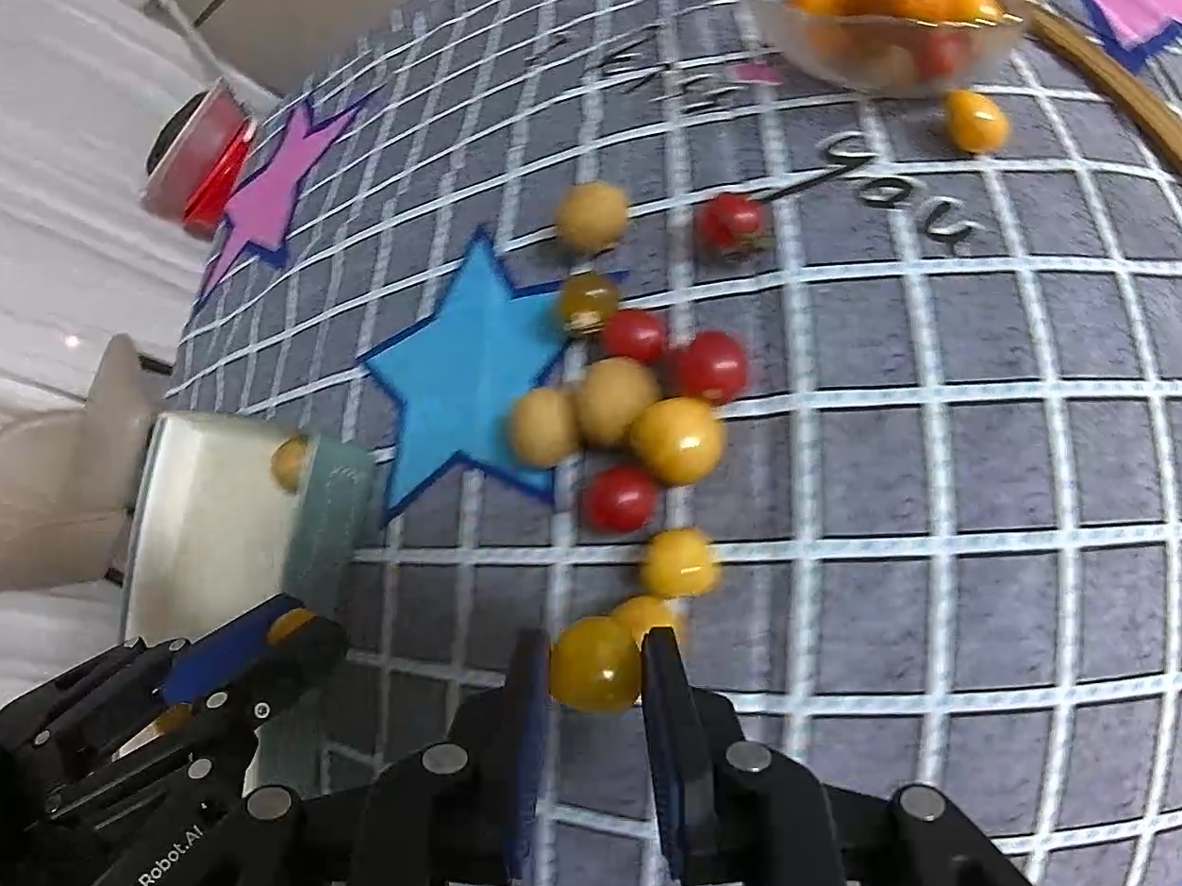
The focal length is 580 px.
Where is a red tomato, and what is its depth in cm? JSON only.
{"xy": [624, 494], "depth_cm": 16.6}
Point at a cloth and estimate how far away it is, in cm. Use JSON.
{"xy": [1027, 511], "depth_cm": 12.5}
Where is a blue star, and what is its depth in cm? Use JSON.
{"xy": [456, 371], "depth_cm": 22.5}
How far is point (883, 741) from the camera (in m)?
0.133
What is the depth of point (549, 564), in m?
0.190
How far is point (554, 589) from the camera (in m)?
0.187
